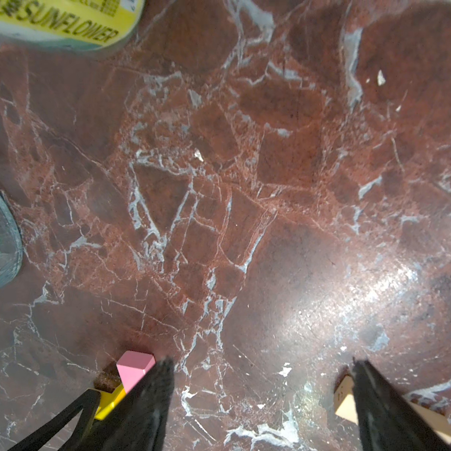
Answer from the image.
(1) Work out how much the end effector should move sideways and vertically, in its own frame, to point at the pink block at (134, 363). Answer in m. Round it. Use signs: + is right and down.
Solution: (-0.12, 0.12)
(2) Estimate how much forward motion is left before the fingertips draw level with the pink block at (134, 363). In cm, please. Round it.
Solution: 9
